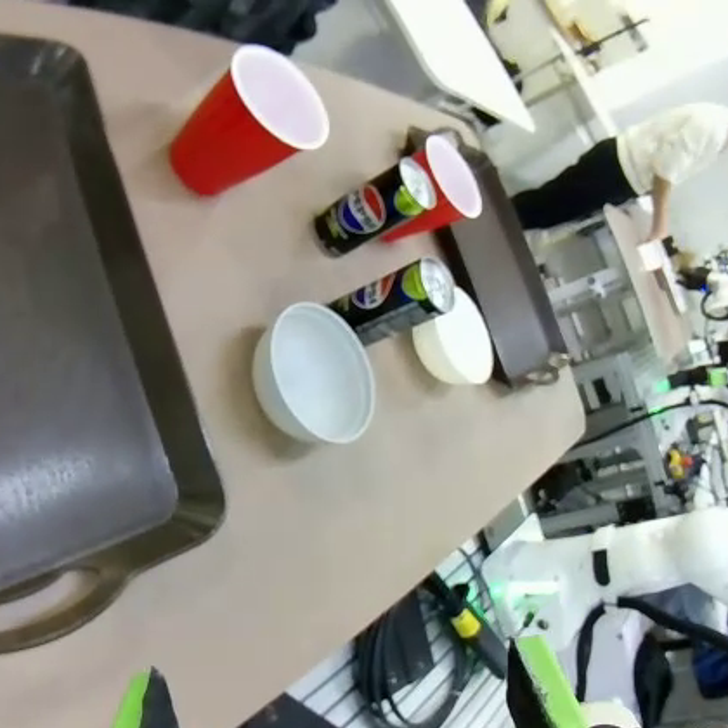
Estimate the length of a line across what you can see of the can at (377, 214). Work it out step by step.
Physical size ~ 5.0 cm
Edge pixels: (361, 185), (386, 231)
Size in pixels = sqrt((386 - 361)**2 + (231 - 185)**2) = 52 px
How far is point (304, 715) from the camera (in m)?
0.617
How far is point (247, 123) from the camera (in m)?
0.412
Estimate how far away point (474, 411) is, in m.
0.765
